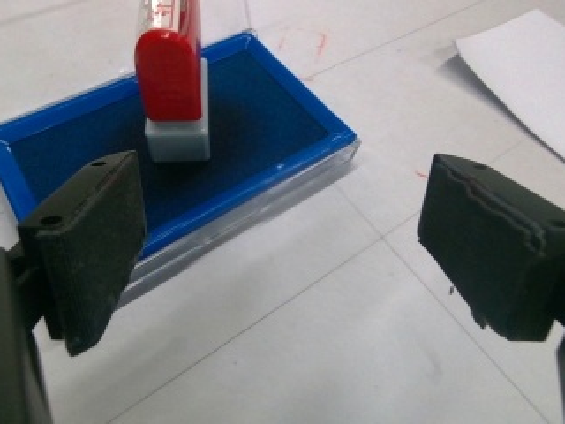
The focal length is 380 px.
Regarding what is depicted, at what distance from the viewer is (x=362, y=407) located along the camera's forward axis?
13.0 cm

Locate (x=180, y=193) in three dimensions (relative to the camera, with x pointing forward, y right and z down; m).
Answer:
(0.146, -0.039, -0.007)

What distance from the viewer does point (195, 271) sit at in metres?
0.146

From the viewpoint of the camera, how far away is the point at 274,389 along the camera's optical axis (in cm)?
12.9

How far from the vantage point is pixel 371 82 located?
21.2 centimetres

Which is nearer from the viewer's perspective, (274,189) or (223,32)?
(274,189)

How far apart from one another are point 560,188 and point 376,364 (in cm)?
12.9

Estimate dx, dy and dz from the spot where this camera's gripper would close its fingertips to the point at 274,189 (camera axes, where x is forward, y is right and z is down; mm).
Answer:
(48, -1, -4)

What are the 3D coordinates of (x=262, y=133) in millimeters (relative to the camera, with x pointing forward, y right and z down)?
(166, -9, -34)

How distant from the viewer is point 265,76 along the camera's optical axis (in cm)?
18.4

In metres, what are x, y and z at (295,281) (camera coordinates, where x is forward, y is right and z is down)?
(0.149, 0.005, 0.027)

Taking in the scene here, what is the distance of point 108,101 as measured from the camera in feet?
0.541

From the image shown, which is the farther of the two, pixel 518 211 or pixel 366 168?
pixel 366 168

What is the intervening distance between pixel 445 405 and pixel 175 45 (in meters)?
0.147

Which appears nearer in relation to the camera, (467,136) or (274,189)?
(274,189)

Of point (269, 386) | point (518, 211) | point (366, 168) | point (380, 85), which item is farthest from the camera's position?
point (380, 85)

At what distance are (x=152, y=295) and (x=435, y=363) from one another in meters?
0.105

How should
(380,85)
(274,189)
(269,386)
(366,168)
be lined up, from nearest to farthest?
(269,386), (274,189), (366,168), (380,85)

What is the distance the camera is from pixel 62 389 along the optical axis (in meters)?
0.120

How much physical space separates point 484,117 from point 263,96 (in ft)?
0.391

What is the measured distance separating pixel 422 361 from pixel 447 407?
0.052ft

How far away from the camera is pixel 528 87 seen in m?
0.221

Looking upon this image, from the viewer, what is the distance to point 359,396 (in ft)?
0.432

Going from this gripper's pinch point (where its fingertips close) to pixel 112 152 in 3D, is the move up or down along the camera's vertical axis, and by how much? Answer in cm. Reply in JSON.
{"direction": "up", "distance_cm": 2.0}

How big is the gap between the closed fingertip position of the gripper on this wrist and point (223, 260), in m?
0.053

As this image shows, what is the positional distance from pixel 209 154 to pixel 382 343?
0.097 meters

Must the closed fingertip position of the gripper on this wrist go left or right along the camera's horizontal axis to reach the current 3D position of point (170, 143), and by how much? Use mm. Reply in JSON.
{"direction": "left", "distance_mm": 41}
